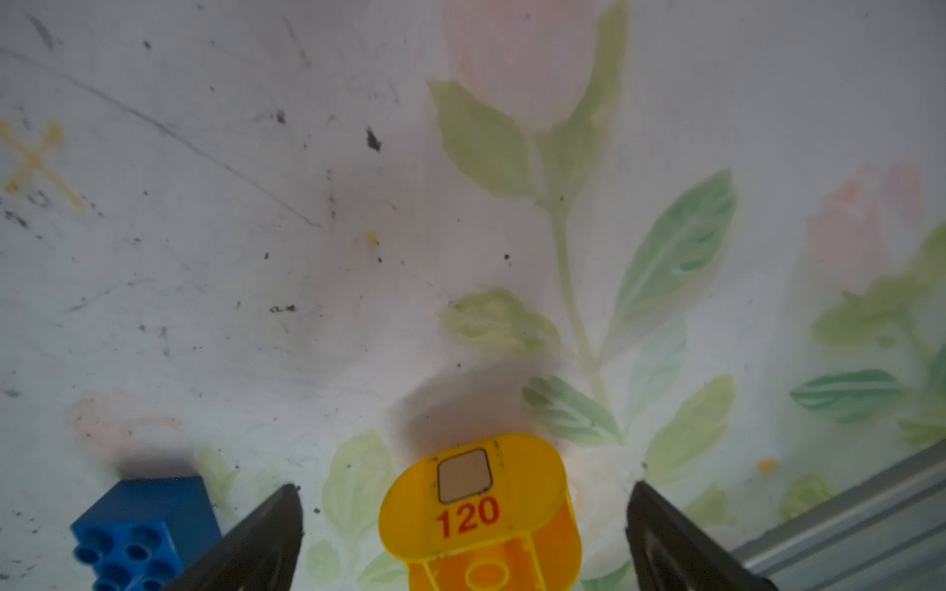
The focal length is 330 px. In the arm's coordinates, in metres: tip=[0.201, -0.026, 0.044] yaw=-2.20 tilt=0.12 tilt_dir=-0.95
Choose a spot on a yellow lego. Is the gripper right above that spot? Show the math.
Yellow lego: pixel (478, 526)
Going straight down, the gripper lands at: (463, 415)
Offset right in the picture ≈ 0.004 m
Offset up in the picture ≈ -0.011 m
Picture right, in the arm's axes = (cos(yaw), sin(yaw)) = (cos(-2.20), sin(-2.20)) = (-0.589, -0.808)
Picture up, in the arm's axes = (-sin(yaw), cos(yaw)) = (0.808, -0.589)
Move = offset right × picture right + offset up × picture up = 0.004 × (-0.589, -0.808) + (-0.011) × (0.808, -0.589) = (-0.011, 0.003) m
Goal = tip + move = (0.201, -0.026) + (-0.011, 0.003) = (0.190, -0.023) m
Length of the move = √((-0.011)² + 0.003²) = 0.011 m
Lined up (within 0.02 m)? 0.011 < 0.02, so yes
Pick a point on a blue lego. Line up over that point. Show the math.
Blue lego: pixel (149, 528)
Going straight down, the gripper lands at: (463, 415)
Offset right in the picture ≈ -0.111 m
Offset up in the picture ≈ -0.028 m
Picture right, in the arm's axes = (cos(yaw), sin(yaw)) = (cos(-2.20), sin(-2.20)) = (-0.589, -0.808)
Picture up, in the arm's axes = (-sin(yaw), cos(yaw)) = (0.808, -0.589)
Move = offset right × picture right + offset up × picture up = -0.111 × (-0.589, -0.808) + (-0.028) × (0.808, -0.589) = (0.043, 0.106) m
Goal = tip + move = (0.201, -0.026) + (0.043, 0.106) = (0.244, 0.080) m
Length of the move = √(0.043² + 0.106²) = 0.114 m
Lined up to begin with (within 0.02 m)? 0.114 ≥ 0.02, so no
